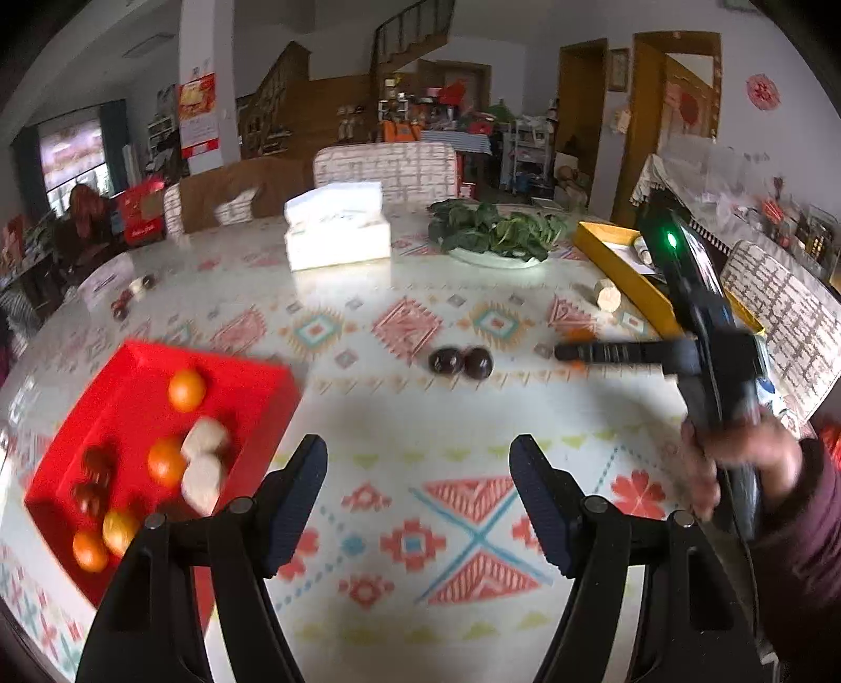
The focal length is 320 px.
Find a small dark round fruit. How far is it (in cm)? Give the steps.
Position in the image: (448, 361)
Opposite edges: (429, 361), (464, 361)
Size in pixels = 464 - 429 = 35 px
Real size: about 2.8 cm
Distance = focal length * real size / size in pixels = 320 * 2.8 / 35 = 25.6 cm
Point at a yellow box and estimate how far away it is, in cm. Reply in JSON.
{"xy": [591, 236], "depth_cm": 44.4}
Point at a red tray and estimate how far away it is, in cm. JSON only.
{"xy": [144, 411], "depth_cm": 22.0}
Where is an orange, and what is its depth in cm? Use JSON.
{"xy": [188, 390], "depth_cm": 21.5}
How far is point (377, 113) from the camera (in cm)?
222.8
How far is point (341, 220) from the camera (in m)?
0.390
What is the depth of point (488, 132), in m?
2.308
